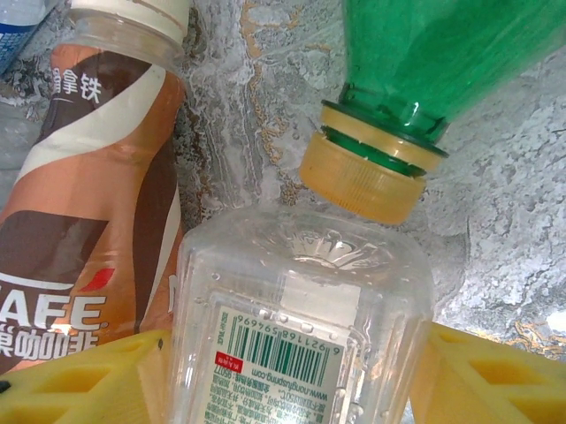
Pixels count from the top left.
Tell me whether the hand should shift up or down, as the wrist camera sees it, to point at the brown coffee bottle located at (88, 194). up
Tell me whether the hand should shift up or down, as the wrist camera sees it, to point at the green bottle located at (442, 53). up
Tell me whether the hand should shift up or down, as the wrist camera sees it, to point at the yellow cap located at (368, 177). up
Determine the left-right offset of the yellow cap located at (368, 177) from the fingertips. 0.7in to the right
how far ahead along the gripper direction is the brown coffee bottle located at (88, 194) 0.6in
